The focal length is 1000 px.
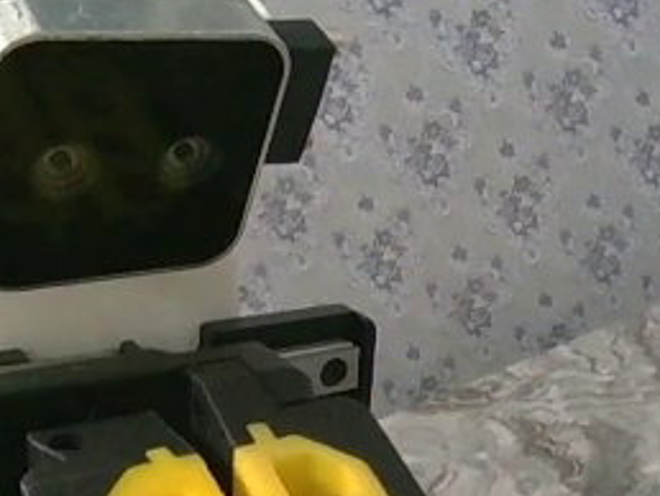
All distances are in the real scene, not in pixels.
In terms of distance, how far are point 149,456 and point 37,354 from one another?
0.111ft

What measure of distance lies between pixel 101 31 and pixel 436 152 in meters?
0.64

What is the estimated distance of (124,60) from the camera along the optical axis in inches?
5.23

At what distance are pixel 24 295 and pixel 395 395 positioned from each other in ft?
2.15

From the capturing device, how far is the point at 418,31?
0.73 m

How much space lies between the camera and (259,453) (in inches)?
5.79

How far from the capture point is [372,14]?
0.72m

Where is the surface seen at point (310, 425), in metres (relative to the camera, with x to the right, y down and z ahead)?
(-0.003, 0.028, 0.155)

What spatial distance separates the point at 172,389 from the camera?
0.535 ft

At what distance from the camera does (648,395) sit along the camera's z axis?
65.4 centimetres

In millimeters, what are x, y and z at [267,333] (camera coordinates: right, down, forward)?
(-12, 16, 186)

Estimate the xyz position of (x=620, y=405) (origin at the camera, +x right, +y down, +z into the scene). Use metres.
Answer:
(0.191, 0.104, 0.652)

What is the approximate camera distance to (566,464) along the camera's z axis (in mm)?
610

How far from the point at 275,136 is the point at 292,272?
59.6 centimetres

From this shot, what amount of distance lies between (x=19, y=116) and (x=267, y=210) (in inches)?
23.72

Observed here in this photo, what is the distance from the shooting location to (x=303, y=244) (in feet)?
2.45

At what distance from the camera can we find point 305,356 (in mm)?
188

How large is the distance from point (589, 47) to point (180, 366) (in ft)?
2.16
